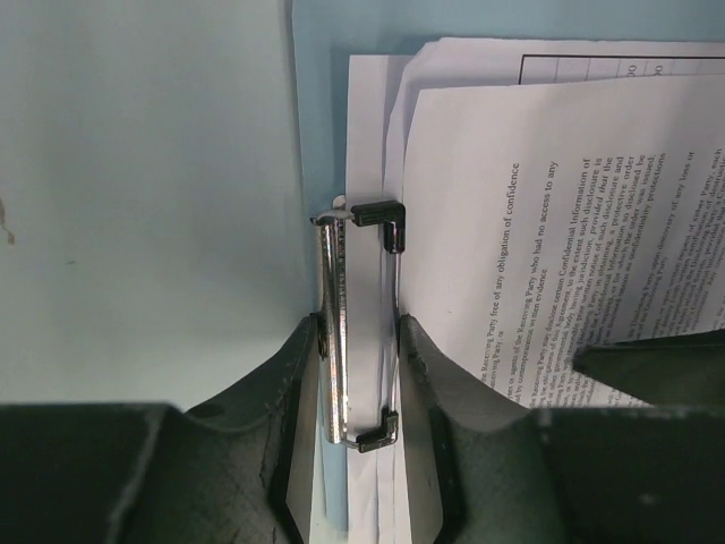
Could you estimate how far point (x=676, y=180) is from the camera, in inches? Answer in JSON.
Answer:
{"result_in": 6.0}
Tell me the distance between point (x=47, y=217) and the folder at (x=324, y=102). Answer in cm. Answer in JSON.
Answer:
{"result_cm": 7.8}
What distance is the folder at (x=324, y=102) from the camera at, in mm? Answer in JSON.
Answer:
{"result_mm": 114}
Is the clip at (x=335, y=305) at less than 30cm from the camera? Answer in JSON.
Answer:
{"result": true}
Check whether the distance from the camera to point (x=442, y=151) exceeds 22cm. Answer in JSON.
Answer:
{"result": false}
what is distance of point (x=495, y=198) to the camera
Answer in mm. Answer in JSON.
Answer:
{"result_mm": 135}
